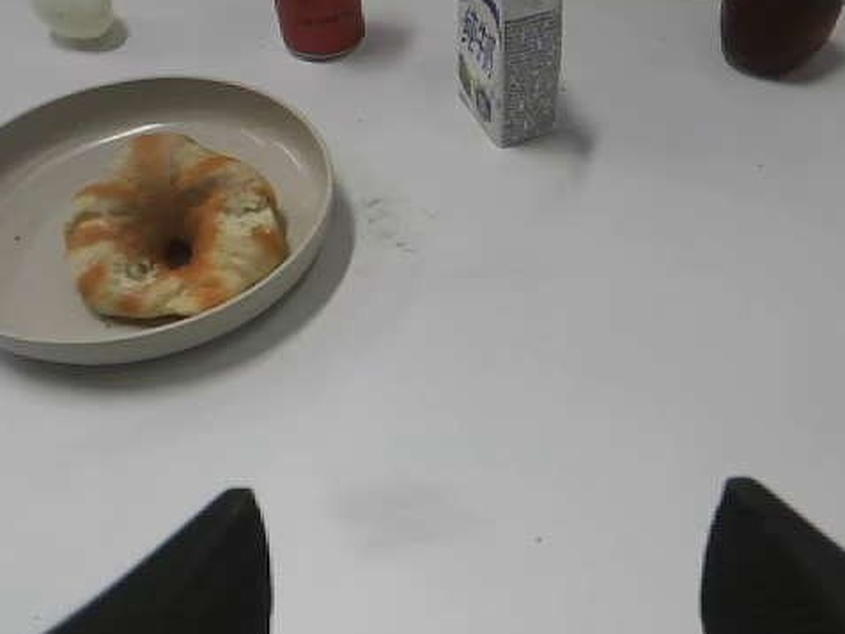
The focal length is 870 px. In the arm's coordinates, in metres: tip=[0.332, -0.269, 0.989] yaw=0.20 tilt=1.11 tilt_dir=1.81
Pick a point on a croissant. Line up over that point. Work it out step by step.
Croissant: at (174, 222)
Where the gripper would land: below the picture
Error right in the picture: about -0.170 m
Error up in the picture: about 0.290 m
Picture right, in the arm's axes = (cos(yaw), sin(yaw)) = (cos(0.20), sin(0.20)) = (0.980, 0.199)
Picture up, in the arm's axes = (-sin(yaw), cos(yaw)) = (-0.199, 0.980)
Move = error right * picture right + error up * picture up = -0.170 * (0.980, 0.199) + 0.290 * (-0.199, 0.980) = (-0.224, 0.250) m
Goal = tip + move = (0.332, -0.269) + (-0.224, 0.250) = (0.108, -0.019) m
Distance to move = sqrt((-0.224)^2 + 0.250^2) = 0.336 m
Already lined up (within 0.02 m)? 0.336 >= 0.02, so no
